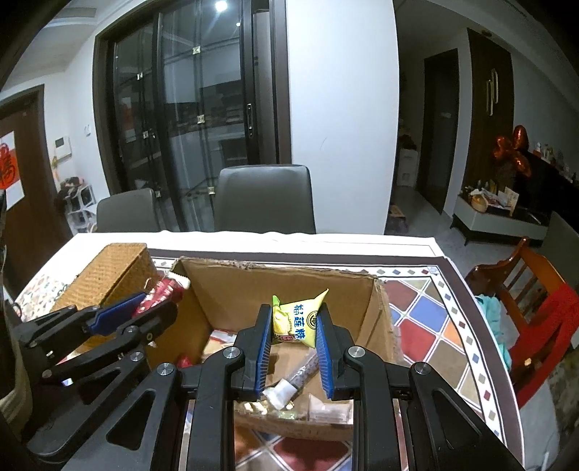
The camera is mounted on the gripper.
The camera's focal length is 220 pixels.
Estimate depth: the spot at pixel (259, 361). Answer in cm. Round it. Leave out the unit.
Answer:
7
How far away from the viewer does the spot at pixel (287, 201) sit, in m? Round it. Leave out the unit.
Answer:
0.81
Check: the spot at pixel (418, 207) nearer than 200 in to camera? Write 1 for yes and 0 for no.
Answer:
1
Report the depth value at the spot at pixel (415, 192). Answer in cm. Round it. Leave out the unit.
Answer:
290
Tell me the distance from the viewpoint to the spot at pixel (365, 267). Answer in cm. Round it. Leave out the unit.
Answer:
46
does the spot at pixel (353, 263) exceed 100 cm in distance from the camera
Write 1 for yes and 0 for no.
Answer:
0
